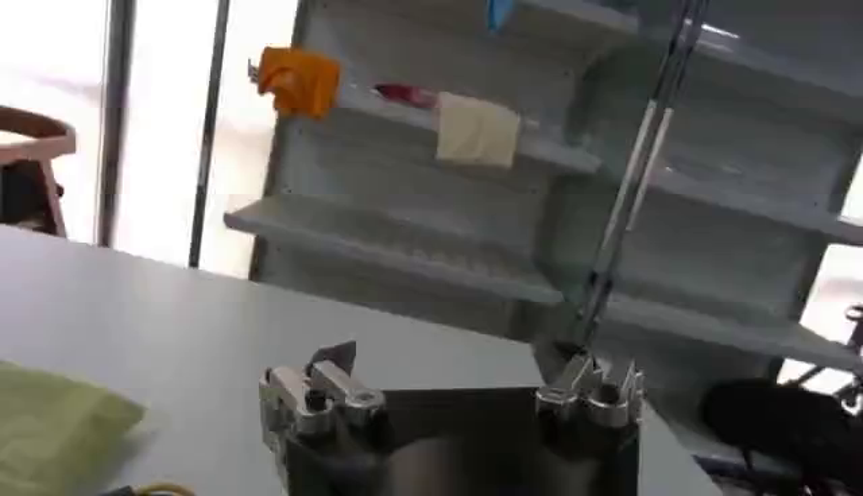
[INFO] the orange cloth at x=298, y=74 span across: 188 mm.
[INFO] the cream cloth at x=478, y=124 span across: 196 mm.
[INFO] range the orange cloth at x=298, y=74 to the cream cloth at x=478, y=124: 441 mm.
